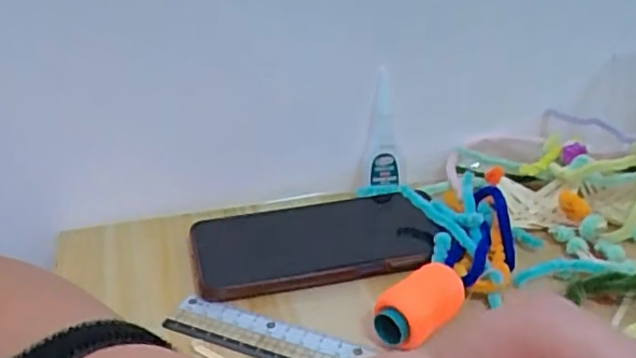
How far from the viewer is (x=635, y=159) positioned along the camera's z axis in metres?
0.414

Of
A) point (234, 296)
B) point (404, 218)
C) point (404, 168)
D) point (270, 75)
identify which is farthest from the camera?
point (404, 168)

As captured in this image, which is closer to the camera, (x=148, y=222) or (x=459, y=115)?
(x=148, y=222)

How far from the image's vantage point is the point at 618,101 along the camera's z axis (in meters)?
0.500

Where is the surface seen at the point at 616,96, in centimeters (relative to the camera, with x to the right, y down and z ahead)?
(23.5, -6.5, 49.8)

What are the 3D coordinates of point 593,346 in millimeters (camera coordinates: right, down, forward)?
(48, 29, 108)

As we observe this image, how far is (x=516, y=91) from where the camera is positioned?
494mm

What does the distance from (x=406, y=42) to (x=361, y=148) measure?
11.2 centimetres

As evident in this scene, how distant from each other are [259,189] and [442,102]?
0.148 meters

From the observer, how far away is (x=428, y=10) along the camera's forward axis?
0.950 feet

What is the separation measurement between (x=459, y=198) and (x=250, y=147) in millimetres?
162

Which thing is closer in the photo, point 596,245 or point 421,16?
point 421,16

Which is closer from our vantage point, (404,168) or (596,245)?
(596,245)

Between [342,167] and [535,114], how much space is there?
20.3 cm

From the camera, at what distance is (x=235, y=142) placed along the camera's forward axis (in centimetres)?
35.9

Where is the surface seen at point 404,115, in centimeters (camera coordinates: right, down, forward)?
(6.4, -4.7, 46.6)

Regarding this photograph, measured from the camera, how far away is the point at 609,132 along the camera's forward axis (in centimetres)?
48.0

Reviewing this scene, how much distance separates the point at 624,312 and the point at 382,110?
0.200 m

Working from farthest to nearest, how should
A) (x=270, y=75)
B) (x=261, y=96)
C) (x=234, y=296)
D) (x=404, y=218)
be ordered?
1. (x=404, y=218)
2. (x=234, y=296)
3. (x=261, y=96)
4. (x=270, y=75)

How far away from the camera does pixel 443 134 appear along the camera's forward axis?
52.4cm

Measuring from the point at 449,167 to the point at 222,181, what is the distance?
17.7 cm

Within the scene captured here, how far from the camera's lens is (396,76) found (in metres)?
0.390

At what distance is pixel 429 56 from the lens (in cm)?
37.2
